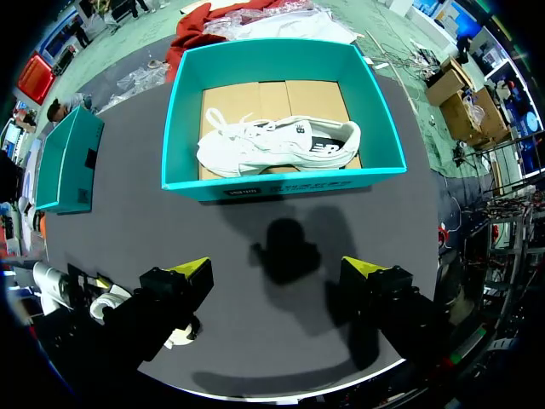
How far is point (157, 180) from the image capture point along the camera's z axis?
1.159 feet

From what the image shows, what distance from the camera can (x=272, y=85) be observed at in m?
0.384

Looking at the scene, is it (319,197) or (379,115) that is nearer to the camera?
(379,115)

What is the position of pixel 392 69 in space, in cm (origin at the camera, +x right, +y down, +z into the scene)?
(137.2, -147.3, 135.6)

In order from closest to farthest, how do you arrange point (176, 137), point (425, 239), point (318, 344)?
point (176, 137) < point (318, 344) < point (425, 239)

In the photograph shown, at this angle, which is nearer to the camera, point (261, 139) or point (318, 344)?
point (261, 139)

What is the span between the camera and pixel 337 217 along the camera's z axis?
14.01 inches

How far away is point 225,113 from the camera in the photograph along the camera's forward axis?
37.0cm

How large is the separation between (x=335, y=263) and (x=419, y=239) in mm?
261

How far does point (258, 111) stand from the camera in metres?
0.374

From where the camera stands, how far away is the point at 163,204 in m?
0.346

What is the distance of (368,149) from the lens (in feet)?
1.081

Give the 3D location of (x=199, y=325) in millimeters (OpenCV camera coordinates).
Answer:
(-172, 296, 311)

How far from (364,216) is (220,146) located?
0.322 meters

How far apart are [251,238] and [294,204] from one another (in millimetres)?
107

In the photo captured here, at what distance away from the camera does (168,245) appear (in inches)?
13.17

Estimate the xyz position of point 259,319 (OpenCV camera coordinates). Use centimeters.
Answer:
(-3.2, 26.3, 32.0)

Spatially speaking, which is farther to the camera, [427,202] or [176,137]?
[427,202]

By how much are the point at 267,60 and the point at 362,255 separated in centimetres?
47.5

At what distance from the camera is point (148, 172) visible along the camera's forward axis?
35.5 centimetres

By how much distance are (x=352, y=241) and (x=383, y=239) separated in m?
0.087

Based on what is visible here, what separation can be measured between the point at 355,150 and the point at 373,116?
0.337 ft

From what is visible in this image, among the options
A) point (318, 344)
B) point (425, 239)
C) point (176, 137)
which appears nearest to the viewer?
point (176, 137)
